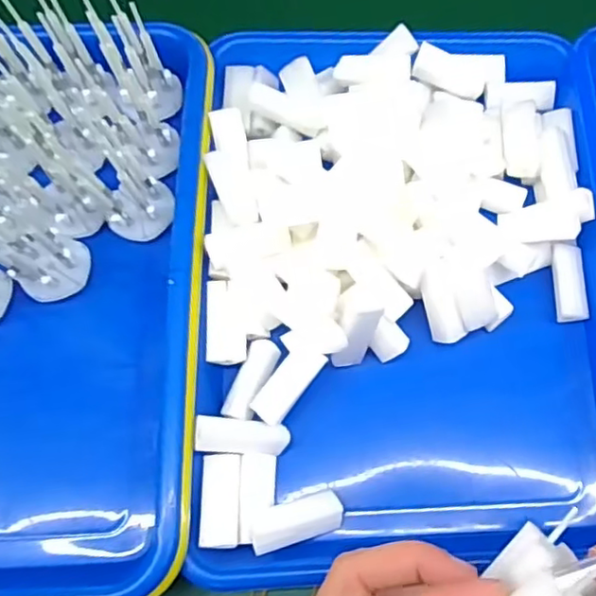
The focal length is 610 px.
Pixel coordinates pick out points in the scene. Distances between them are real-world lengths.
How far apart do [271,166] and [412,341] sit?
13.7 centimetres

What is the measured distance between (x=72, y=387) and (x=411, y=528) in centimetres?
20.0

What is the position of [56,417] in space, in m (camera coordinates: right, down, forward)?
(-0.126, 0.066, 0.353)

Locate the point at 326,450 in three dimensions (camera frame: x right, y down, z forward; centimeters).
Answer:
(1.8, 8.4, 32.8)

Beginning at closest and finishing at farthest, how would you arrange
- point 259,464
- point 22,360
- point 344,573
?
point 344,573 < point 259,464 < point 22,360

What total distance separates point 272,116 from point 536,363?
0.22 meters

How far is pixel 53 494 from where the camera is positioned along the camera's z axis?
335 mm

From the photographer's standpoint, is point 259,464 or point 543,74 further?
point 543,74

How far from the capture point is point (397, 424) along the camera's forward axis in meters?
0.34

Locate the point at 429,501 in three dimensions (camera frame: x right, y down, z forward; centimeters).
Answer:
(7.2, 11.1, 31.3)

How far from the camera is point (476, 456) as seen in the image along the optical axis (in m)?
0.33

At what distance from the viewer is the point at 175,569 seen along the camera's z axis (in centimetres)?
28.8

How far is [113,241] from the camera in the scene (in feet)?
1.25

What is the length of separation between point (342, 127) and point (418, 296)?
0.400 ft

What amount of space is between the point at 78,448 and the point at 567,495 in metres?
0.27

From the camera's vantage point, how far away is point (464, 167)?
0.36 meters

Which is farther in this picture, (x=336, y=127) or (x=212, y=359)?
(x=336, y=127)

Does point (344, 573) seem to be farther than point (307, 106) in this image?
No

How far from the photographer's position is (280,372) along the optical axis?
0.33 meters

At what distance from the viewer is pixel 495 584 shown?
180mm

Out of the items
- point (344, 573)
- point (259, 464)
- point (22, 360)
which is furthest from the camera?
point (22, 360)

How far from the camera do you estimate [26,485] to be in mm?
340

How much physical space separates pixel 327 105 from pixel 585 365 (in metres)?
0.22
